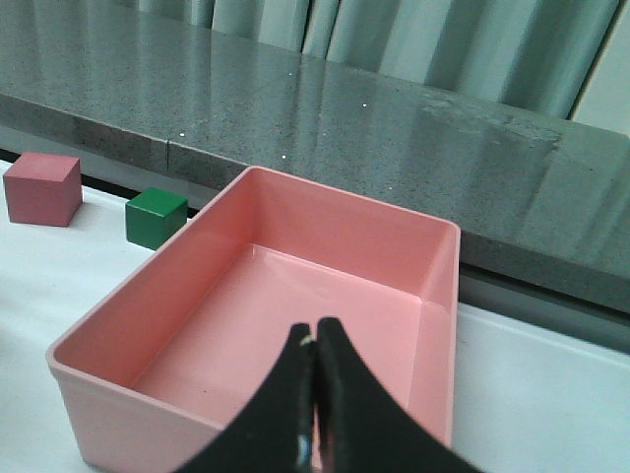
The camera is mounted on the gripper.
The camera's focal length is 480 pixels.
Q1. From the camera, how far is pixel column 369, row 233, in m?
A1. 0.528 m

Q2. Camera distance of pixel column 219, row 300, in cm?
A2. 48.3 cm

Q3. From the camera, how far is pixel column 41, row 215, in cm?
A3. 54.1 cm

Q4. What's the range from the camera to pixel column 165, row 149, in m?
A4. 0.567 m

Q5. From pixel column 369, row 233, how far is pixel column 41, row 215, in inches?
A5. 14.3 in

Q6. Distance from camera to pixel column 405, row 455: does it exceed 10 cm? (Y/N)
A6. N

